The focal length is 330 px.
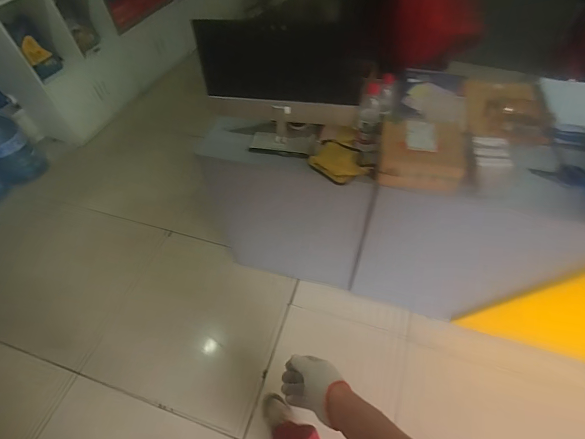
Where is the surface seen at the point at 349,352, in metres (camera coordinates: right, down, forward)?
(0.266, 0.626, 1.539)

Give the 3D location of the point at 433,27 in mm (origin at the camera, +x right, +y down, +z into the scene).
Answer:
(695, -945, 1606)

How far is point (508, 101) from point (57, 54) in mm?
2587

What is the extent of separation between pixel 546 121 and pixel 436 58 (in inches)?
31.11

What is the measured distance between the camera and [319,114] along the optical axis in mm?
1061

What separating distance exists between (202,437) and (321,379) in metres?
1.069

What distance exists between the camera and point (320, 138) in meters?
1.137

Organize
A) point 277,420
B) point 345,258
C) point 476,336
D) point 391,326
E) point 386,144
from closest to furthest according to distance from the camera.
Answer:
point 386,144, point 277,420, point 476,336, point 391,326, point 345,258

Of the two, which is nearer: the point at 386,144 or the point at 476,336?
the point at 386,144

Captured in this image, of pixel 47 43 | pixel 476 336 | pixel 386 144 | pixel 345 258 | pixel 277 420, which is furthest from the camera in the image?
pixel 47 43

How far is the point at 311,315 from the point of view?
5.344ft

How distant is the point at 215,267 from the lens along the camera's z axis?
1867mm

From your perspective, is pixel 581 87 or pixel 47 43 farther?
pixel 47 43

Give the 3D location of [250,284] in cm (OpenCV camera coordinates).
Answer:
(-22.6, 35.1, 177.7)

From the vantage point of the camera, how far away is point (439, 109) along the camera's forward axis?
1166 mm

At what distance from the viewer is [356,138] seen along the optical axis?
1.092m

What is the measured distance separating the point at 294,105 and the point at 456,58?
1.096 meters

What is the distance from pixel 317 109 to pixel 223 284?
3.737 ft

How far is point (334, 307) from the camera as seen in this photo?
1662 mm

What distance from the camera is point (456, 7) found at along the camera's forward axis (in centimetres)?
155.4

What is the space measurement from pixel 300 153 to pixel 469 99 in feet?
2.187

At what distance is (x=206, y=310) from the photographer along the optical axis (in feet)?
5.768
